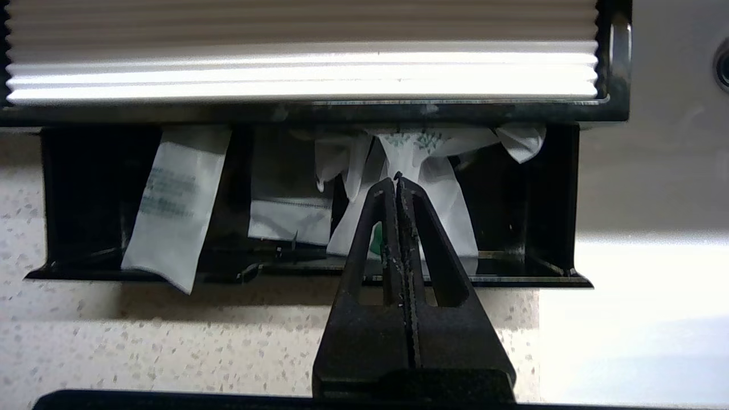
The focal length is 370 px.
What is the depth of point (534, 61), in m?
0.124
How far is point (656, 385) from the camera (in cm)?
30.7
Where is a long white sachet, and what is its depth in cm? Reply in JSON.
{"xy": [170, 211], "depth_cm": 13.6}
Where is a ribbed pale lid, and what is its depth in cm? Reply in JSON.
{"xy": [302, 52], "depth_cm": 12.6}
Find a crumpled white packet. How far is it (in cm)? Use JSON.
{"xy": [438, 170], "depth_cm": 15.8}
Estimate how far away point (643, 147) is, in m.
0.317
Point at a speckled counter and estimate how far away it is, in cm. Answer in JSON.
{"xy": [170, 336], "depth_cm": 20.1}
